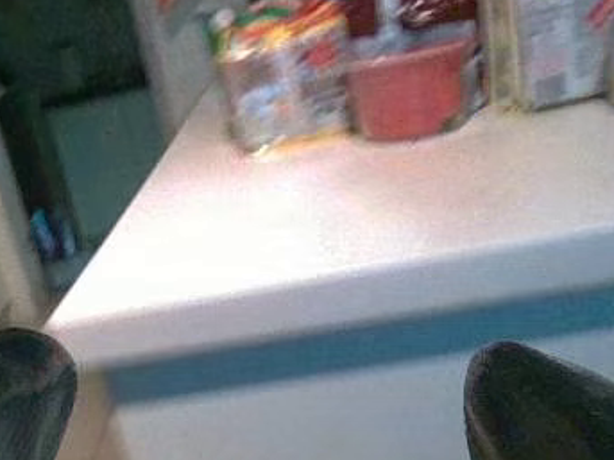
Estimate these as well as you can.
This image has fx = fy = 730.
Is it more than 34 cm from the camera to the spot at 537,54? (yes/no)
Yes.
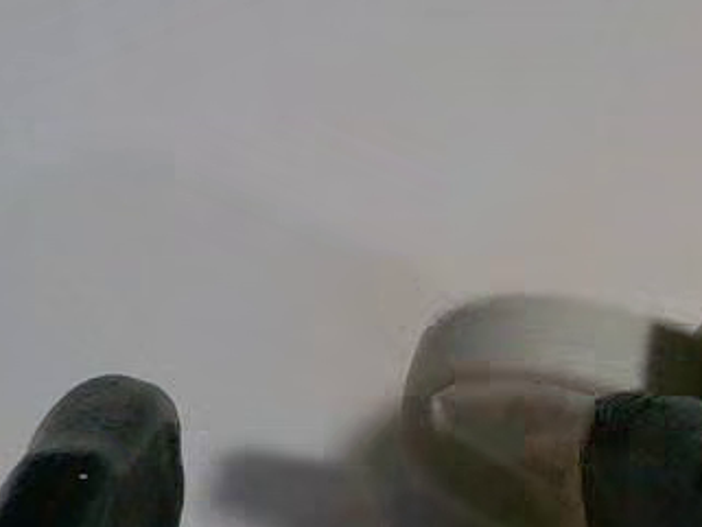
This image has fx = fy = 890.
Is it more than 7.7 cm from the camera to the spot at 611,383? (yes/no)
Yes.
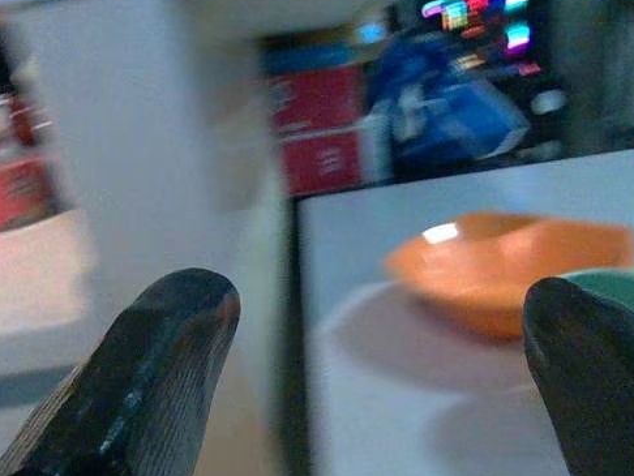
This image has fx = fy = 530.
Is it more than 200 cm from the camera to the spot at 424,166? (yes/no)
No.
